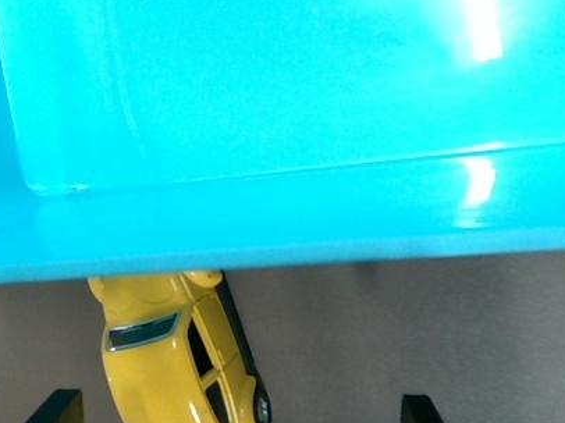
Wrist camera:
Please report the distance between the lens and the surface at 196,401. 7.3 inches.
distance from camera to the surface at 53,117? 8.5 inches.
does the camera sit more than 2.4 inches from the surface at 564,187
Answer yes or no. Yes.
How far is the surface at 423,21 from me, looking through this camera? 7.1 inches.
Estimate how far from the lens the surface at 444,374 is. 7.8 inches.
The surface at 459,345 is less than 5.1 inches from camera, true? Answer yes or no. No.
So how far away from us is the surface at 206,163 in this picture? 8.0 inches.
